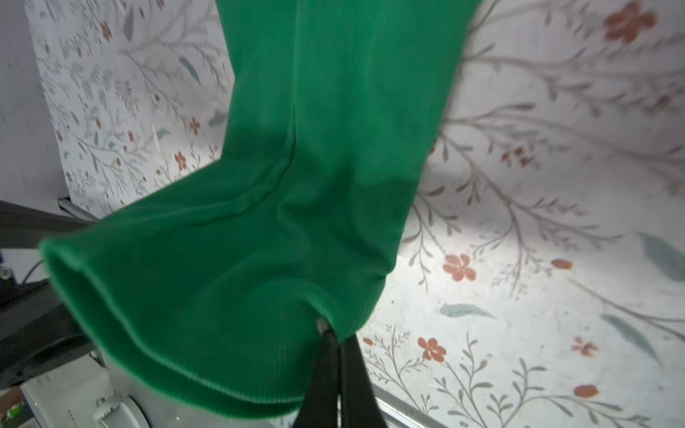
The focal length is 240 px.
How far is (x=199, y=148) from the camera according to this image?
0.235 metres

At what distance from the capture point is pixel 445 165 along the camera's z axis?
137 millimetres

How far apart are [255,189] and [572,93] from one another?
0.571 feet

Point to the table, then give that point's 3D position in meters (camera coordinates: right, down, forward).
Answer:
(537,222), at (0.102, 0.007, 0.124)

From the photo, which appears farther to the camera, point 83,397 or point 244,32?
point 83,397

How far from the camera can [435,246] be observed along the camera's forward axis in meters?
0.151

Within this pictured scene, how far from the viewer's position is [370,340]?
0.629ft

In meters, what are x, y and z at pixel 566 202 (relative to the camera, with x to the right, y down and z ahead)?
(0.111, -0.003, 0.117)

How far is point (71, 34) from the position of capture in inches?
11.83

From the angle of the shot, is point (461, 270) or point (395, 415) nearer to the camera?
point (461, 270)

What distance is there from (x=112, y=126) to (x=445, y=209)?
40.2cm

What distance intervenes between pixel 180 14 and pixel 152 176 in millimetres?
170

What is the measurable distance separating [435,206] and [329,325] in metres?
0.092

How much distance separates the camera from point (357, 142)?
146 millimetres

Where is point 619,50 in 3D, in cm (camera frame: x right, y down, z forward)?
(11.5, -6.1, 9.8)

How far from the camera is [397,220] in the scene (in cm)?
14.9

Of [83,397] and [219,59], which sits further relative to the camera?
[83,397]

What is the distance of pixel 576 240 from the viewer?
0.118 m
